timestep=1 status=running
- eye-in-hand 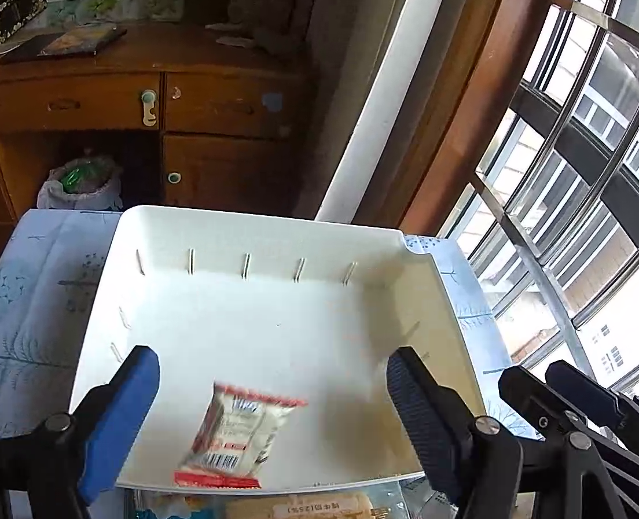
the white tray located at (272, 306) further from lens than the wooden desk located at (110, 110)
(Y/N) N
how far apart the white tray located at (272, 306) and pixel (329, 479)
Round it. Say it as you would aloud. eighteen centimetres
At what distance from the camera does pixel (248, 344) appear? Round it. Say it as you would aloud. thirty-three centimetres
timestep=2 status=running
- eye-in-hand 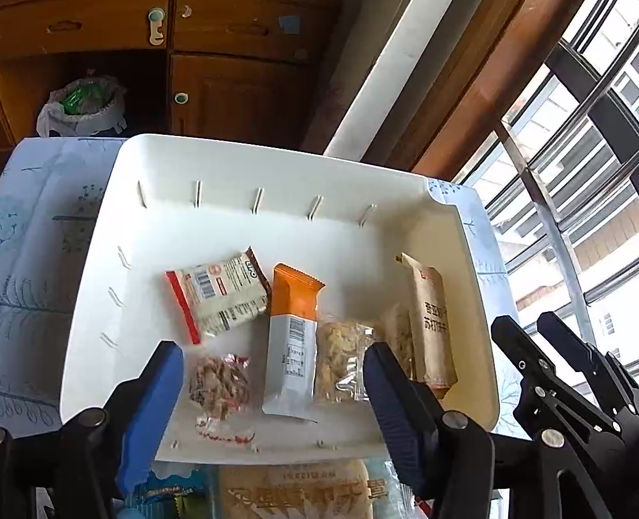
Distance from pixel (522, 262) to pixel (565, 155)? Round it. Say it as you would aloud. nineteen centimetres
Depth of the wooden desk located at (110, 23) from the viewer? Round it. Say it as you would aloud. fifty-two centimetres
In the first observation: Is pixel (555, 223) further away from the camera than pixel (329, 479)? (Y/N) Y
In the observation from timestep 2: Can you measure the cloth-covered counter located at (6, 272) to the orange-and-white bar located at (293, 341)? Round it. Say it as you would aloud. twenty-eight centimetres
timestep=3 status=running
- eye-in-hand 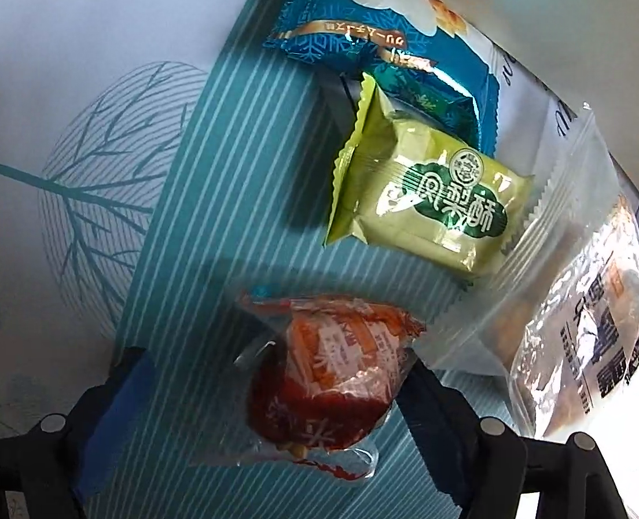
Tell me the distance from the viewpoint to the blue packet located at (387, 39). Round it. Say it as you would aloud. eight centimetres
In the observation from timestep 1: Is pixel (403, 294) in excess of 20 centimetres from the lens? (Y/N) Y
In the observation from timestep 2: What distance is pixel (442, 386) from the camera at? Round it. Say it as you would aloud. twenty-seven centimetres
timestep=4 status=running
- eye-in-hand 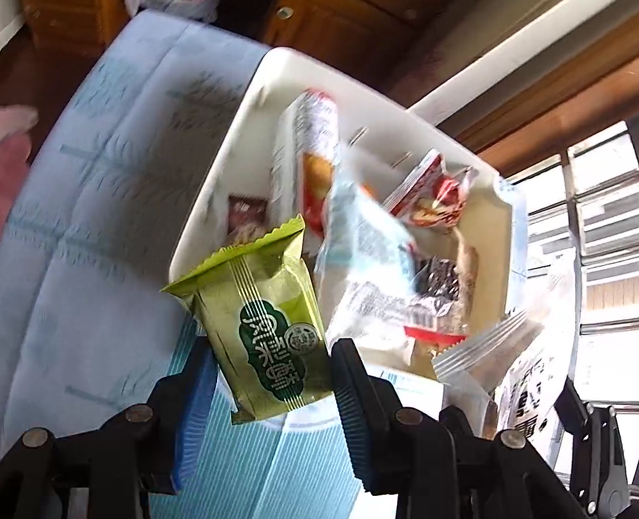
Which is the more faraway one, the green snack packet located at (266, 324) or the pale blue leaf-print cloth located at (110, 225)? the pale blue leaf-print cloth
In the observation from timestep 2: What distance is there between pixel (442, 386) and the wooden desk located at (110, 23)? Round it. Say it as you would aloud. eighty-three centimetres
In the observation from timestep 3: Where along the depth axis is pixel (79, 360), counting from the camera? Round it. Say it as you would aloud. eleven centimetres
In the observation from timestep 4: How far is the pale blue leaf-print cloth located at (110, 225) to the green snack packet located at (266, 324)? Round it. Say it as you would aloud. twenty-four centimetres
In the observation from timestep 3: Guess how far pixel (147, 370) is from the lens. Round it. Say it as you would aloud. ten centimetres
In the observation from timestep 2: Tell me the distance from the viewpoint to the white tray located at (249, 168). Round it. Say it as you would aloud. thirty-one centimetres
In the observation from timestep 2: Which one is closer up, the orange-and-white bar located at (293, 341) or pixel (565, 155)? the orange-and-white bar located at (293, 341)
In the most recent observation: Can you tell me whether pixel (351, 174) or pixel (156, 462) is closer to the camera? pixel (156, 462)
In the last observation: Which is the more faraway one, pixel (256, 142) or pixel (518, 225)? pixel (518, 225)
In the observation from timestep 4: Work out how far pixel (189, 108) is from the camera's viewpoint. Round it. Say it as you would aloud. thirty-three centimetres
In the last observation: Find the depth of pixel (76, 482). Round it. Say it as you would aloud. six centimetres
